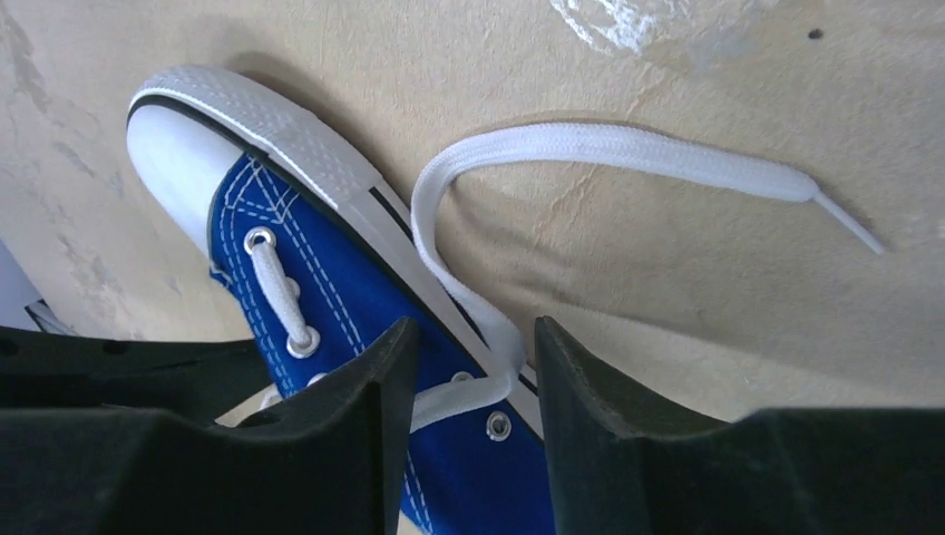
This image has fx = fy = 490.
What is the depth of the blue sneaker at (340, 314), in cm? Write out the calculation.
Physical size ≈ 6.3 cm
Edge pixels: (270, 374), (416, 251)
Apparent size = √((416 − 270)² + (374 − 251)²) = 191 px
Depth = focal length × physical size ÷ apparent size = 490 × 6.3 ÷ 191 = 16.2 cm
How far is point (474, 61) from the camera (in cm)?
13.1
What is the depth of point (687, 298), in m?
0.14
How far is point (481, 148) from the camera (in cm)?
14.3
